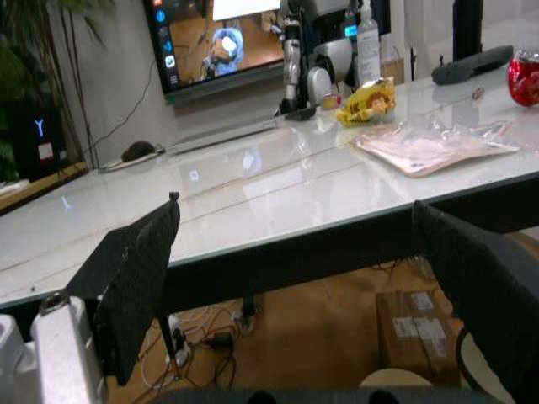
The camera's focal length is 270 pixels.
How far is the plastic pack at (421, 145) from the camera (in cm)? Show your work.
Real span ~ 15.7 cm
Opposite edges: (375, 155), (506, 128)
Span in the image = sqrt((506 - 375)**2 + (155 - 128)**2) = 134 px
Distance = focal length * real span / span in the image = 270 * 15.7 / 134 = 31.6 cm
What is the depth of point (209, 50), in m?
2.293
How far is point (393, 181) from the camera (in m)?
0.275
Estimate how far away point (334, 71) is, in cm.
105.8
